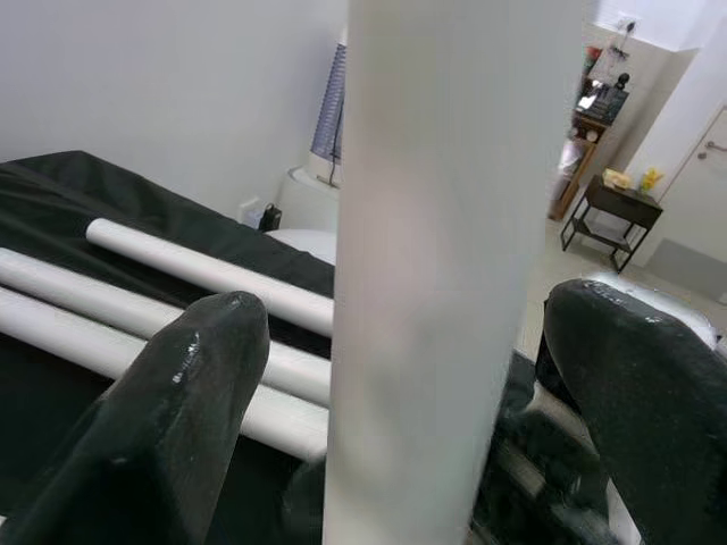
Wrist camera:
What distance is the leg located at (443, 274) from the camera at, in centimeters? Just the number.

7.7

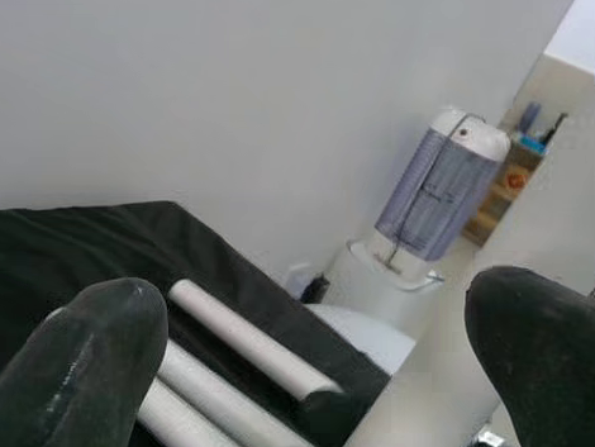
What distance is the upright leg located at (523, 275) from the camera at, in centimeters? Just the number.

9.3

